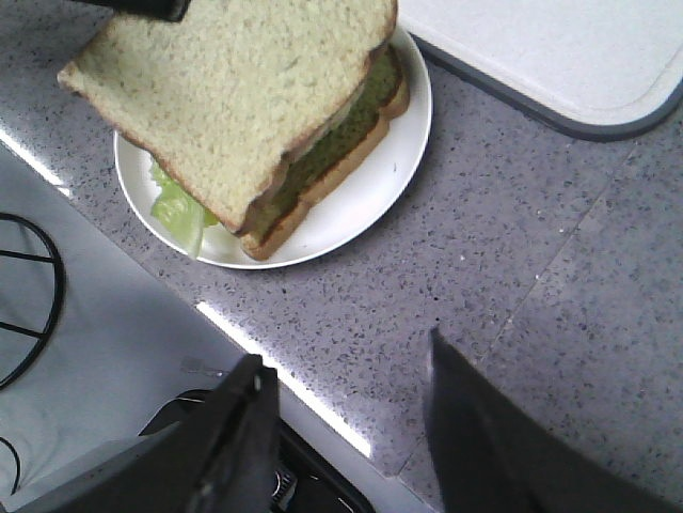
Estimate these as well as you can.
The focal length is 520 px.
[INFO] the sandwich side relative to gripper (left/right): left
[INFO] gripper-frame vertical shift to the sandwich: up: 4.8 cm
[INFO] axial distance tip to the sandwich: 14.9 cm
